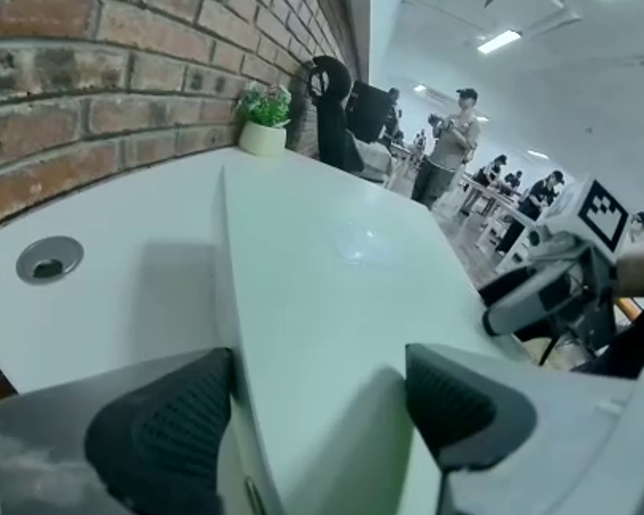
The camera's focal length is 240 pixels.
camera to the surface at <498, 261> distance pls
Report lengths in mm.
2956

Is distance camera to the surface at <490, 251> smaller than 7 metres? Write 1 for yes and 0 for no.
1

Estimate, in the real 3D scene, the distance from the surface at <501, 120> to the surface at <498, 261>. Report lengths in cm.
251.6

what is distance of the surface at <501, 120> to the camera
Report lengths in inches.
126.3

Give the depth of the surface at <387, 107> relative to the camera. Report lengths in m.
1.724

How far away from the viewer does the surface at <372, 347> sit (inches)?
4.2

